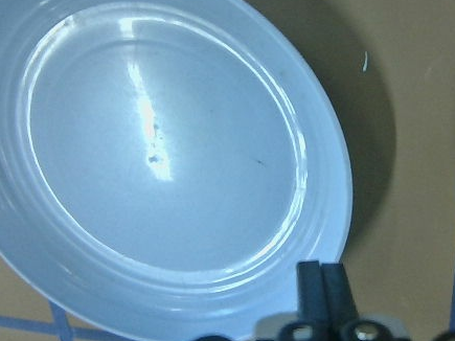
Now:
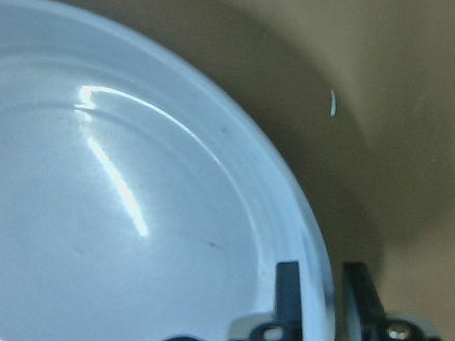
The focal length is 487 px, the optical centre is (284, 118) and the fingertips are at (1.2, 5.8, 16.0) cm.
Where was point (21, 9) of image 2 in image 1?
out of view
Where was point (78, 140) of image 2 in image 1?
[167, 71]
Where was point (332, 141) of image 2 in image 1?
[361, 91]
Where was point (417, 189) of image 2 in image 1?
[421, 133]
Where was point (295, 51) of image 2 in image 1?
[342, 19]
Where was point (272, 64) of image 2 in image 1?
[324, 27]
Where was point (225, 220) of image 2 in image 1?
[272, 144]
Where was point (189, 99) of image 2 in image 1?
[260, 46]
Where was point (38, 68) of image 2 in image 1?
[144, 13]
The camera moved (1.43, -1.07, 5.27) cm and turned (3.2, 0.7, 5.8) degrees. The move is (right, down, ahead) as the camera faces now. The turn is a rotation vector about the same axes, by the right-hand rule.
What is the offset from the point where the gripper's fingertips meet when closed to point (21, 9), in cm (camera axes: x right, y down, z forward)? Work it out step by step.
Match in image 1: out of view, so can't triangulate
Estimated depth ~ 14.9 cm
Right of the camera = (x - centre x) * depth / focal length = (21 - 284) * 14.9 / 487 = -8.0 cm
Down from the camera = (y - centre y) * depth / focal length = (9 - 118) * 14.9 / 487 = -3.3 cm
From the fingertips = (right, down, depth) - fingertips = (-8.0, -3.3, 14.9) - (1.2, 5.8, 16.0) = (-9.2, -9.1, -1.1) cm
Between the fingers? no
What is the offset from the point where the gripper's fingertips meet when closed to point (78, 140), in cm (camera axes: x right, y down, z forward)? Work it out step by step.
Match in image 1: (167, 71)
Lens distortion: small
With the camera's turn undone = (167, 71) rotated by (-3.2, -0.7, -5.8) degrees = (158, 111)
Disparity in x = 158 - 78 = 80 px
Pixels from centre = 158 - 284 = -126 px
Depth = (focal length * move right - pixels from centre * move ahead) / disparity = (487 * 1.43 - (-126) * 5.27) / 80 = (696.41 - (-664.02)) / 80 = 1360.43 / 80 = 17.0 cm
Right of the camera = (x - centre x) * depth / focal length = (78 - 284) * 17.0 / 487 = -7.2 cm
Down from the camera = (y - centre y) * depth / focal length = (140 - 118) * 17.0 / 487 = 0.8 cm
From the fingertips = (right, down, depth) - fingertips = (-7.2, 0.8, 17.0) - (1.2, 5.8, 16.0) = (-8.4, -5.0, 1.0) cm
Between the fingers? no
